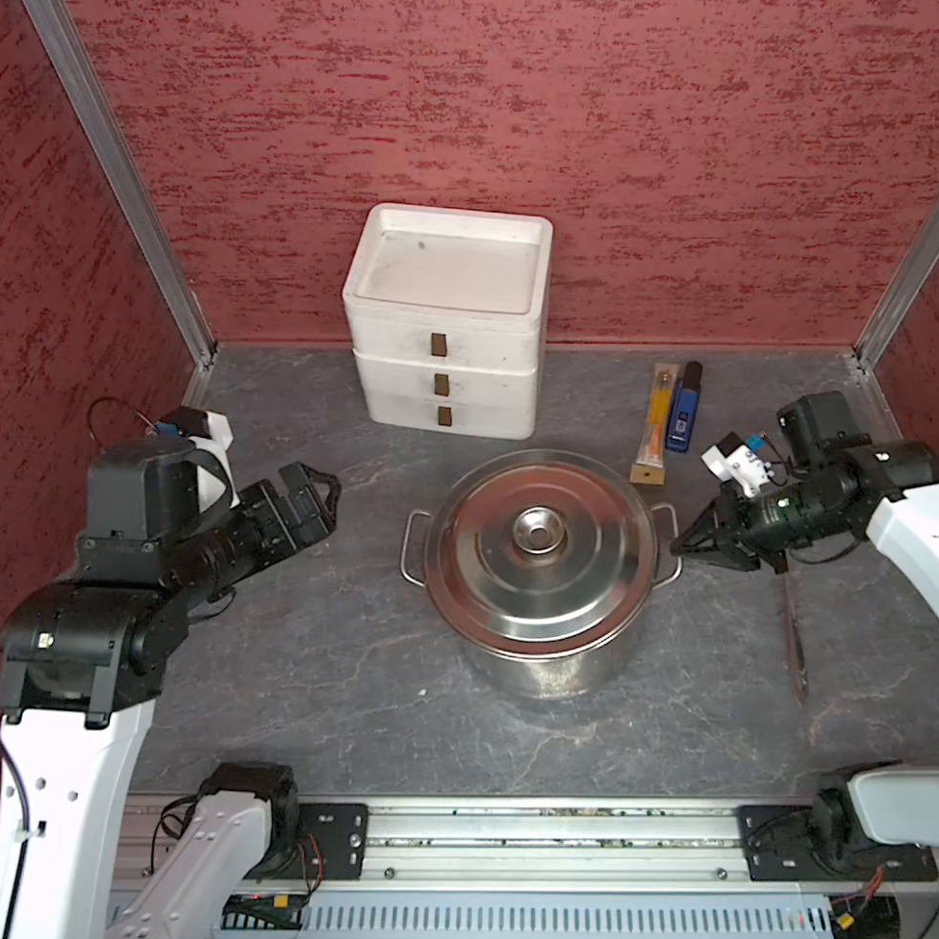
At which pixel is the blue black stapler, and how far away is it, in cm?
(685, 411), 108.6 cm
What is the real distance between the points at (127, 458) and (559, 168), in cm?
74.6
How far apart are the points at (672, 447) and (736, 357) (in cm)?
25.5
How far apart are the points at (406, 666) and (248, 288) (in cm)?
67.9
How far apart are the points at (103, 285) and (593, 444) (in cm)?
75.3
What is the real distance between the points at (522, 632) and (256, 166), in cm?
74.0
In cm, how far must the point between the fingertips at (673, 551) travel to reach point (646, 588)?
5.3
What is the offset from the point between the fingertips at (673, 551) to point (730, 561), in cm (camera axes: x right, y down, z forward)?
4.1, -0.3, -6.5
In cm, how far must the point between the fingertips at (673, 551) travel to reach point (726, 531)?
10.3
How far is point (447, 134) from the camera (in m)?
0.956
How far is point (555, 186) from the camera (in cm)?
102.3
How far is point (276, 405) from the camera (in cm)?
115.7
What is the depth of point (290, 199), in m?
1.037
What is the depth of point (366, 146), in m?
0.976
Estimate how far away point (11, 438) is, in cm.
79.0
